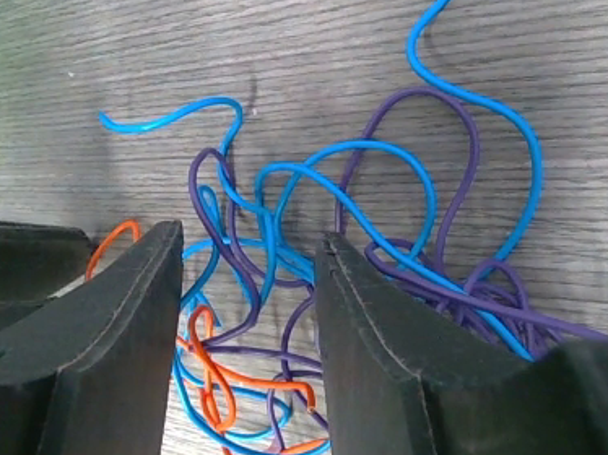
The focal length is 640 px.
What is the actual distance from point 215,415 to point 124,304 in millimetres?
114

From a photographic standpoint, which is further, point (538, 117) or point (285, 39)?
point (285, 39)

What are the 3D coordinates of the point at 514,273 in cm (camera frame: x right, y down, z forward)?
(4.7, 1.0, 14.7)

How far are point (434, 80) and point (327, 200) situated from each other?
4.8cm

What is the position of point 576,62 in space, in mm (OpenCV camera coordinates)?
(55, -34, 130)

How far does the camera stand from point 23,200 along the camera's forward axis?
0.224 m

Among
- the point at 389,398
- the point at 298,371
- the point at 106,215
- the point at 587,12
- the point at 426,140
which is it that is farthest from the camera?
the point at 106,215

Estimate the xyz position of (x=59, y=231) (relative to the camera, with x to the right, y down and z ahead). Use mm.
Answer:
(-77, 1, 197)

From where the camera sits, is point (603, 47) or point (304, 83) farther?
point (304, 83)

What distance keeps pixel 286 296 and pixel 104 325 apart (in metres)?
0.096

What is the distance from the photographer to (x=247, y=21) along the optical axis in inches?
6.36

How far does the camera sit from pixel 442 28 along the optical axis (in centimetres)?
14.0

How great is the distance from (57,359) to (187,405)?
0.447 ft

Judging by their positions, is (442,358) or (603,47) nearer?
(442,358)

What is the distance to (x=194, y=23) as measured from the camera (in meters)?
0.169

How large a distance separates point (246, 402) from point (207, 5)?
11.8 centimetres

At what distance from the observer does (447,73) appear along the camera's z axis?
0.142 metres

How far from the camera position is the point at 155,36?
0.578ft

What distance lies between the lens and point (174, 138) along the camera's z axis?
0.184 m

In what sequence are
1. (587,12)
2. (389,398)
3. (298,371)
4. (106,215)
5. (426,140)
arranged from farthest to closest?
(106,215), (298,371), (426,140), (587,12), (389,398)

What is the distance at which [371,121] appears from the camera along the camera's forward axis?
0.153m

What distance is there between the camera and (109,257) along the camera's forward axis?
0.210 m

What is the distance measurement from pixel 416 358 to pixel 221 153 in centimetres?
11.0
